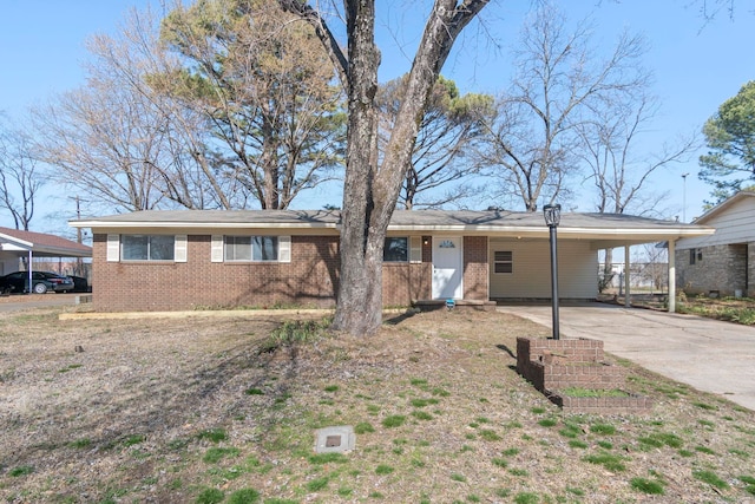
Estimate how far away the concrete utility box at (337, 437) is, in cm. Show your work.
Edges: (314, 440), (355, 440)
Actual span ~ 33.7 cm
Span in the image = 355 - 314 = 41 px
Focal length ~ 430 px
Distance = focal length * actual span / span in the image = 430 * 33.7 / 41 = 353.4 cm
